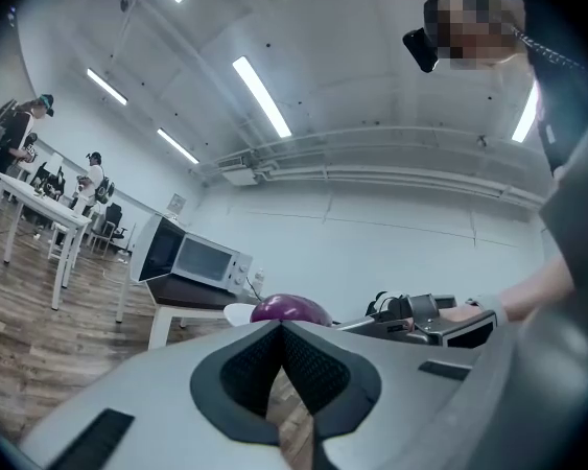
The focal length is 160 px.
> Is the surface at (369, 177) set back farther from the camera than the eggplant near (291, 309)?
Yes
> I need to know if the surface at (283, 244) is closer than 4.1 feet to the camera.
No
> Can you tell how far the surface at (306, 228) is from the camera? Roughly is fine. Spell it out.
Nine feet
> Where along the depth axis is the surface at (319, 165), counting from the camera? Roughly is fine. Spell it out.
Eight feet
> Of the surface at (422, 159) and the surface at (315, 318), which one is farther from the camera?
The surface at (422, 159)
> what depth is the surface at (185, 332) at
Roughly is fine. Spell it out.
Four feet
